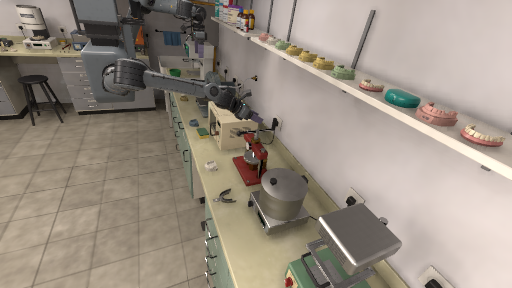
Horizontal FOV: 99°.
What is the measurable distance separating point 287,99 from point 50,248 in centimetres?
200.7

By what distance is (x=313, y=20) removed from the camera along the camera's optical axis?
1.051 meters

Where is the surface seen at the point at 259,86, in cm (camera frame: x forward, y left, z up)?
(167.0, -2.6, 43.5)

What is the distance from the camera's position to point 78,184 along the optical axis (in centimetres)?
213.3

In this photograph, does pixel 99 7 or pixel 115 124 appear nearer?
pixel 99 7

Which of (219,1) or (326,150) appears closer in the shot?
(326,150)

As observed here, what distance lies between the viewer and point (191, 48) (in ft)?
6.847

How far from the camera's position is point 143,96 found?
3.281m

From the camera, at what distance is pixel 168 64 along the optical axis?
10.464ft

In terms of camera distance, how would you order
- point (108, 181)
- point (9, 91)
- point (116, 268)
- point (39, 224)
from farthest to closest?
1. point (9, 91)
2. point (108, 181)
3. point (39, 224)
4. point (116, 268)

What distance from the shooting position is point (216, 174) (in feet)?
4.053

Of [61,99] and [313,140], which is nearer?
[313,140]

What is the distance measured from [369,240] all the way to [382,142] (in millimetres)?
387

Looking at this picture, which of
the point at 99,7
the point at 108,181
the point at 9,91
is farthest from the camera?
the point at 9,91

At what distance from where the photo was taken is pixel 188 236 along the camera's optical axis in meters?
1.829

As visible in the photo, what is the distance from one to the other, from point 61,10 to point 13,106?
135.2 cm

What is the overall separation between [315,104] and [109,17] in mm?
1048

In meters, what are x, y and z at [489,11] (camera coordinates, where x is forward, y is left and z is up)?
(0.516, -0.545, 0.309)

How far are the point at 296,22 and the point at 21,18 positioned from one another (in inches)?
126.61

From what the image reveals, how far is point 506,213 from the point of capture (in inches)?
21.00

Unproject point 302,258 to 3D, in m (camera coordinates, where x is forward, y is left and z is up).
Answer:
(0.653, -0.138, -0.339)

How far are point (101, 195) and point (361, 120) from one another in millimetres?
2277

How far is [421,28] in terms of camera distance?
25.46 inches
